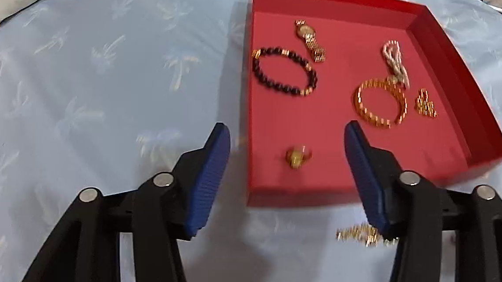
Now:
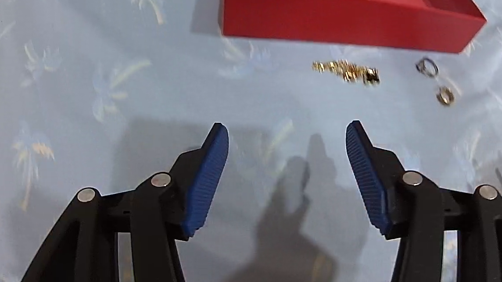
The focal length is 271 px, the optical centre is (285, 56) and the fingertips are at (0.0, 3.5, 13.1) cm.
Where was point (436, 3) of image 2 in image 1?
[464, 125]
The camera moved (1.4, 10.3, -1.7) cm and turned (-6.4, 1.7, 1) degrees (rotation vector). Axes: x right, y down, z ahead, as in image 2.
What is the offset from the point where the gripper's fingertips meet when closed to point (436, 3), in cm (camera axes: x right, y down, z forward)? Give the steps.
In image 1: (464, 125)
Lens distortion: too large to triangulate
Depth ≈ 28.2 cm
Right of the camera ≈ 18.0 cm
Down from the camera ≈ -6.3 cm
Offset = (right, down, depth) − fingertips = (18.0, -6.3, 28.2) − (0.0, 3.5, 13.1) = (18.0, -9.8, 15.1) cm
Between the fingers? no
